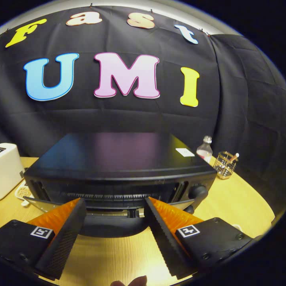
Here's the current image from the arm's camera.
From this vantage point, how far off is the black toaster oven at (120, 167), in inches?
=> That's 8.2 inches.
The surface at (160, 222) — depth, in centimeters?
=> Estimated at 8.9 centimeters.
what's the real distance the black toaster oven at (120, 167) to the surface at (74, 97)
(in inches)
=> 22.4 inches or so.
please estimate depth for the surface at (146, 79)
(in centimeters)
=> Depth: 64.2 centimeters.
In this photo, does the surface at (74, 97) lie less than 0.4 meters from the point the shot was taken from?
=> no
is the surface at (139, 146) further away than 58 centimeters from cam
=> no
